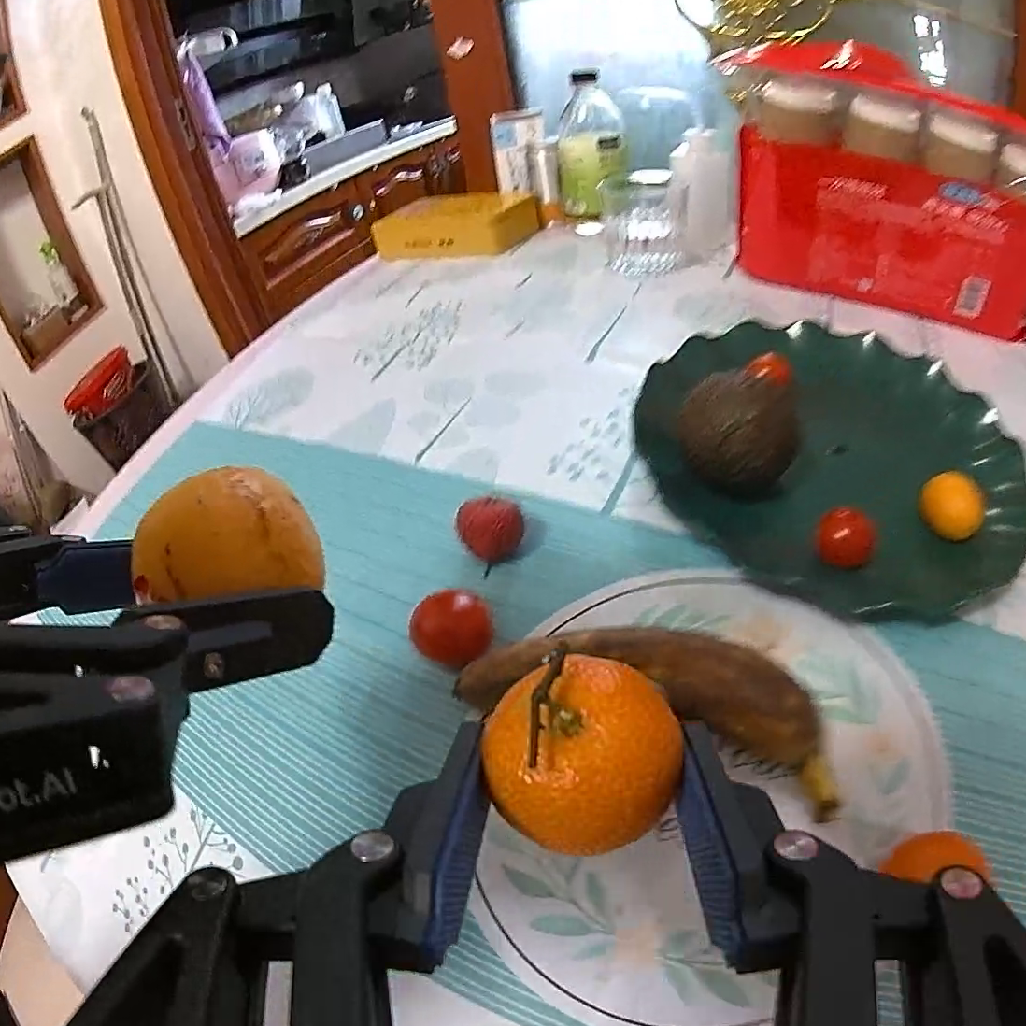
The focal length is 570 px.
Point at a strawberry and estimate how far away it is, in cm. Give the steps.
Pixel: (488, 525)
Opposite edges: (480, 496), (504, 562)
Apparent size = √((504 − 480)² + (562 − 496)²) = 70 px
Real size ≈ 3.4 cm
Distance from the camera = focal length × real size ÷ apparent size = 570 × 3.4 ÷ 70 = 27.7 cm
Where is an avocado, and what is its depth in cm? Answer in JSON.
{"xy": [738, 444], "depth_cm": 25.1}
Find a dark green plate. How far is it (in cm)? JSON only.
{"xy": [935, 411], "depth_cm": 31.0}
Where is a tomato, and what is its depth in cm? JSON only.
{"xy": [449, 626], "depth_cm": 23.7}
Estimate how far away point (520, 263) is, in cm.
52.1
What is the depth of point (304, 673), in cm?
25.7
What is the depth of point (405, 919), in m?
0.068
